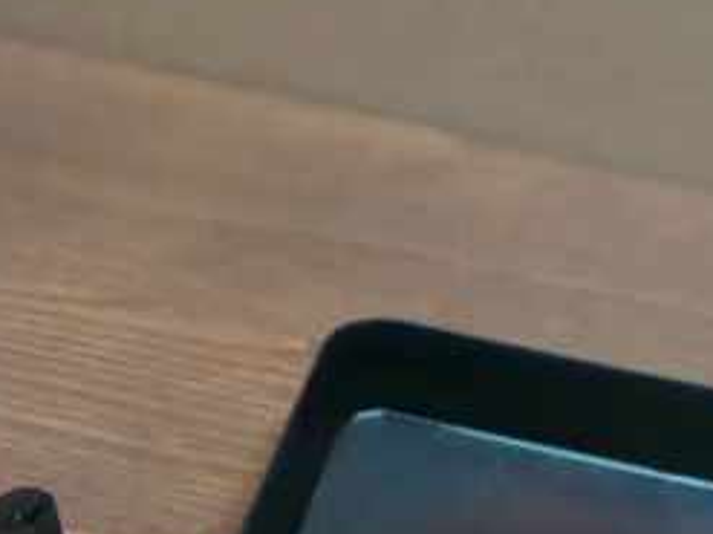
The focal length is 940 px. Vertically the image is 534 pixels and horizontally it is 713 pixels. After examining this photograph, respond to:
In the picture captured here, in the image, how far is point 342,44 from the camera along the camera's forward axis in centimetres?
62.0

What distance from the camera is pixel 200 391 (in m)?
0.39

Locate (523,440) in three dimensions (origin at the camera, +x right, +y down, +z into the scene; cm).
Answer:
(6.7, 6.8, 37.0)

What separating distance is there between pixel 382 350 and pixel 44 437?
0.12 metres

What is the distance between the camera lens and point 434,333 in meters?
0.36

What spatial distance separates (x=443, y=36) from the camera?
1.968 ft

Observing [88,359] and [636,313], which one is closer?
[88,359]

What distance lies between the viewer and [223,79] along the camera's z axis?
65.3cm

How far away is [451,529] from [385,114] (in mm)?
362

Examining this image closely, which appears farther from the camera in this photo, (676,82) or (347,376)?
(676,82)

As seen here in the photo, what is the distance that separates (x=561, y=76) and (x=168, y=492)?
0.38m

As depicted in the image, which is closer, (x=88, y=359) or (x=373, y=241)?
(x=88, y=359)

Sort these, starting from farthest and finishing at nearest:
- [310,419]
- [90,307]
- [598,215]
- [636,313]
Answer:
[598,215] > [636,313] > [90,307] > [310,419]

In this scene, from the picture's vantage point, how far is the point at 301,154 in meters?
0.57

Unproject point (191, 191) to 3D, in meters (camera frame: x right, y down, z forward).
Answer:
(-0.084, -0.040, 0.519)

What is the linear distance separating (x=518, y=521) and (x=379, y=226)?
212 mm

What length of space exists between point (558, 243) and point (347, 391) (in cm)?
19.7

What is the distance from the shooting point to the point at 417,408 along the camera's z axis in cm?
37.4

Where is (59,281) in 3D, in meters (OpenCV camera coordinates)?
(-0.126, 0.005, 0.438)

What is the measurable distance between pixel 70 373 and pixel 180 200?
146 millimetres

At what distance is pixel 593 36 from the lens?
0.57 m

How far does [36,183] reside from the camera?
0.51m

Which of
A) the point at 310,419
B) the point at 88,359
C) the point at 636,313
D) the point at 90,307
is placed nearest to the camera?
the point at 310,419
